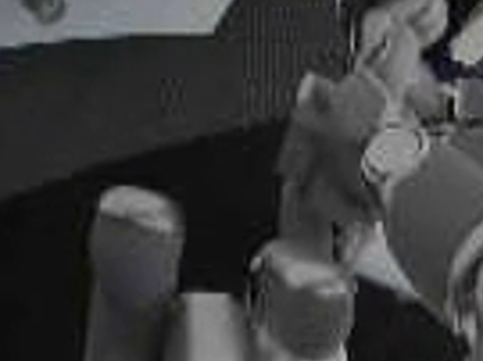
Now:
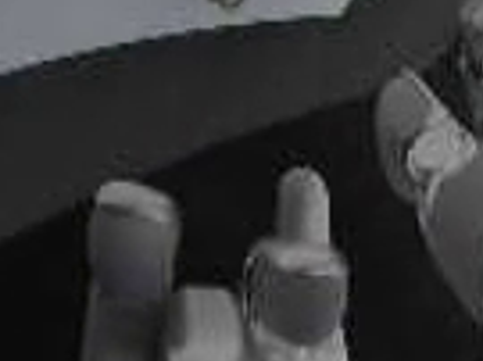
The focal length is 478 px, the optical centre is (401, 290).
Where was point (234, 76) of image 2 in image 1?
[87, 95]
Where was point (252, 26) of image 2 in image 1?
[100, 41]
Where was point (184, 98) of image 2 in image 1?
[27, 117]
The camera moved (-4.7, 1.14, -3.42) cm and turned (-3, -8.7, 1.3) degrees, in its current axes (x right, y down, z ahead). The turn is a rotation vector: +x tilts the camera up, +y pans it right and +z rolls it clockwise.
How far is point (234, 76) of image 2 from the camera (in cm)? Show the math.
In image 1: (87, 95)
Lens distortion: too large to triangulate
Estimated depth ≈ 32.7 cm
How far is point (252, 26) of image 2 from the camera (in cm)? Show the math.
In image 1: (100, 41)
Lens distortion: too large to triangulate
Estimated depth ≈ 29.4 cm
